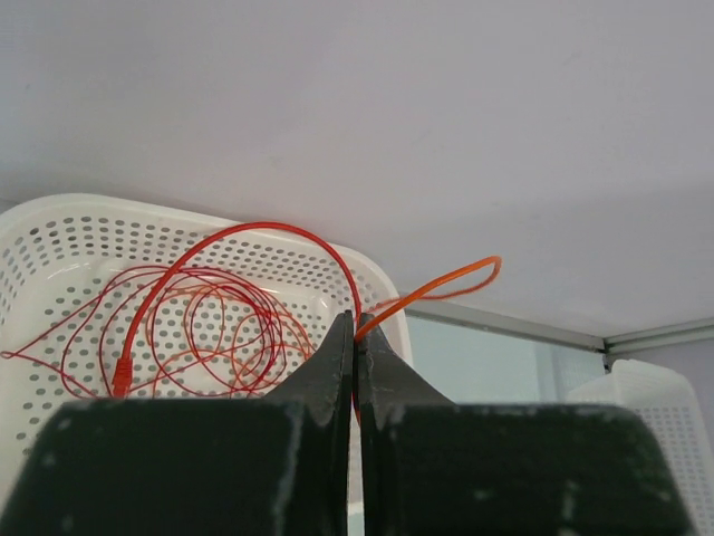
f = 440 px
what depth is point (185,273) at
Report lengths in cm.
It's 41.0 cm away.
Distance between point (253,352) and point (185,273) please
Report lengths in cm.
Around 10.1 cm, point to point.
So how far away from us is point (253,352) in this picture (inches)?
Estimated at 17.0 in.
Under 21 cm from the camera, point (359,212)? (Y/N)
N
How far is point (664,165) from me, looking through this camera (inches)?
Point (664,165) sits about 12.5 in away.
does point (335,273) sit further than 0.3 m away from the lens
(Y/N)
Y
